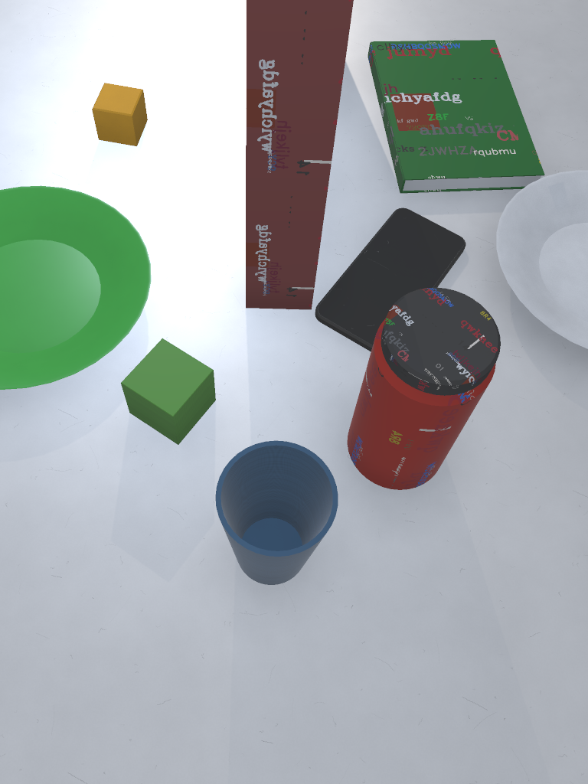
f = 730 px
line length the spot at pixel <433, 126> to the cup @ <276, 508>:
40.5 cm
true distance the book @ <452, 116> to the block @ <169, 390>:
39.9 cm
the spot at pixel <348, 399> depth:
55.1 cm
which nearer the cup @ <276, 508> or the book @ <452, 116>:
the cup
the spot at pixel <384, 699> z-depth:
44.9 cm
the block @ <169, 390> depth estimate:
49.4 cm
